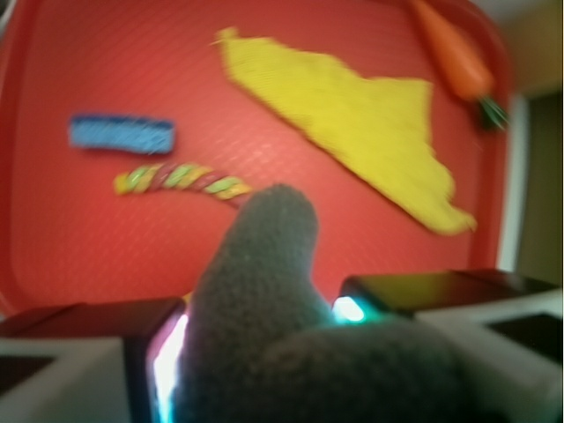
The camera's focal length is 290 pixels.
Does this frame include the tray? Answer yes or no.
Yes.
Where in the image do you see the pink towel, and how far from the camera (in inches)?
No pink towel visible.
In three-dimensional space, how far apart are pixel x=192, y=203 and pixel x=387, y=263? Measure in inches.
6
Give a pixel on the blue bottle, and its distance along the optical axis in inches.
Not in this picture.
